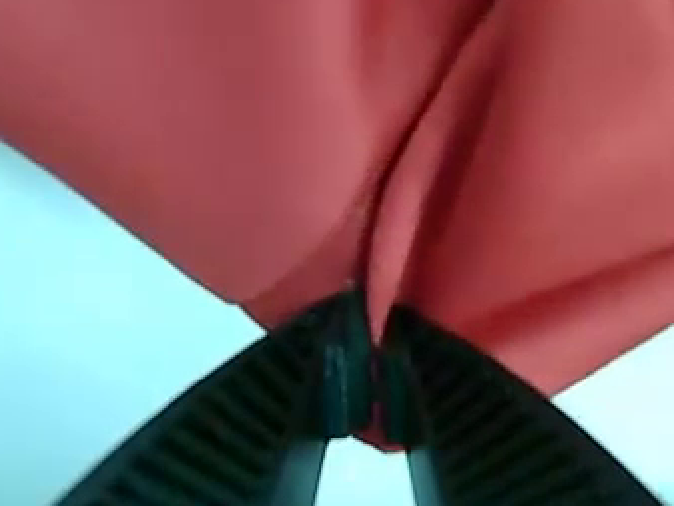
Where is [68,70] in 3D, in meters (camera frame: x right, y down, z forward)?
(-0.044, -0.030, 0.152)

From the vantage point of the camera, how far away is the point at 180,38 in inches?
5.92

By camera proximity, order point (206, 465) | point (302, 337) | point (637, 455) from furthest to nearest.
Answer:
point (637, 455) → point (302, 337) → point (206, 465)

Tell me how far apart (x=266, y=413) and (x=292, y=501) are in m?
0.01

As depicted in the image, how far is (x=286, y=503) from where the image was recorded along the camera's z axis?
0.336 ft

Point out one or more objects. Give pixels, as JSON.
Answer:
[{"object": "red shirt", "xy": [439, 16]}]

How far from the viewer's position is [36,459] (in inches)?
8.77

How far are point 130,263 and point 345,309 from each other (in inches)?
2.91

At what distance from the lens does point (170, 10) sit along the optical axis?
149mm

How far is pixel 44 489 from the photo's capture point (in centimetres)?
22.9

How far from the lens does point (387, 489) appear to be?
0.23 metres

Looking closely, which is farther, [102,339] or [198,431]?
[102,339]

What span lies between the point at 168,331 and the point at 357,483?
66mm

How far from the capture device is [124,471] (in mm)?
98

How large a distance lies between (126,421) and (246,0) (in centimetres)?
11.1

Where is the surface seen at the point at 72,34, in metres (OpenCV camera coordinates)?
(-0.043, -0.036, 0.150)

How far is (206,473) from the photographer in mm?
98
